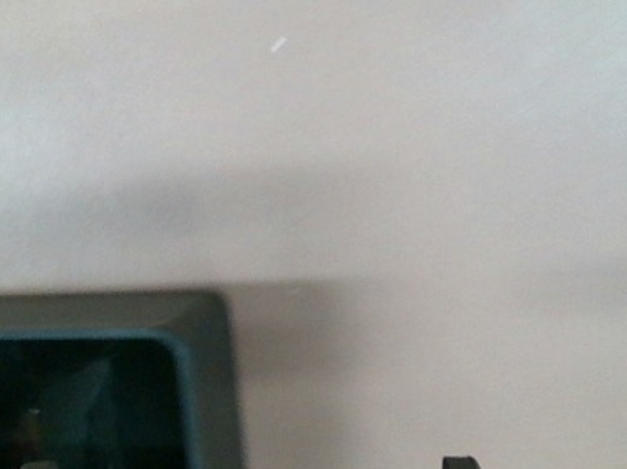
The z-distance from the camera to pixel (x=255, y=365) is 37.6cm.
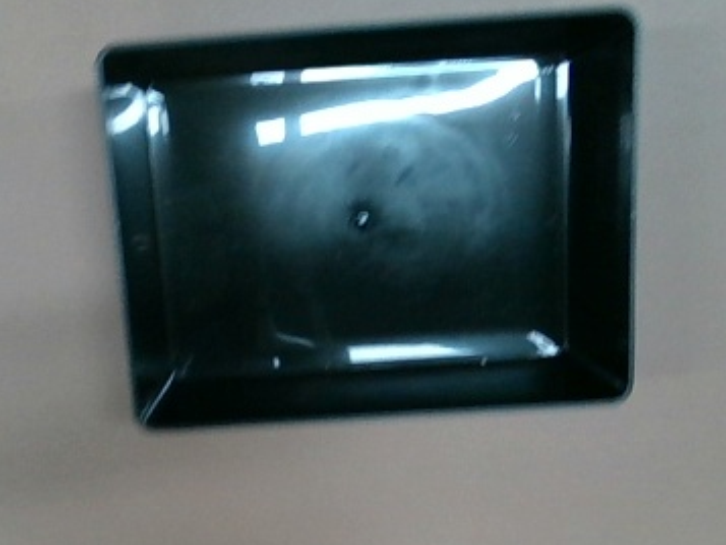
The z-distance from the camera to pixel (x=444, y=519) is 62.2cm.
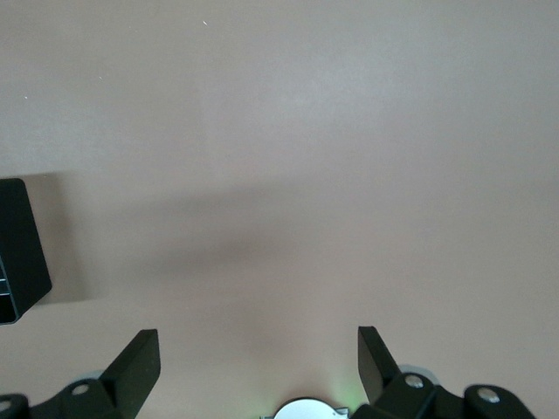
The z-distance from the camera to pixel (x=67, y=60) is 56.2cm.
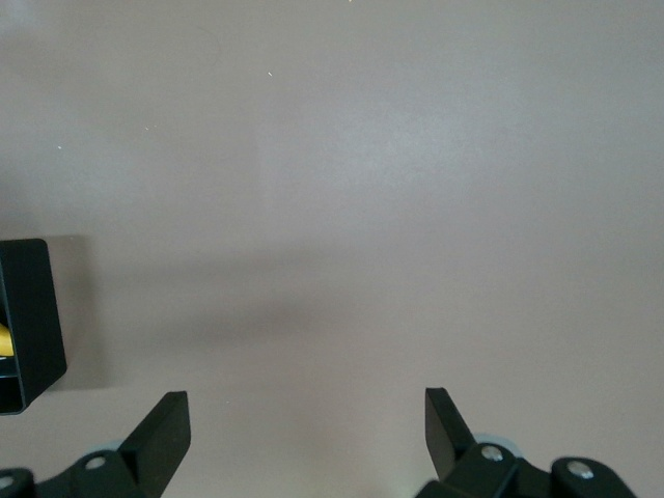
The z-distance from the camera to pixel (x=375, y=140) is 59.0cm.
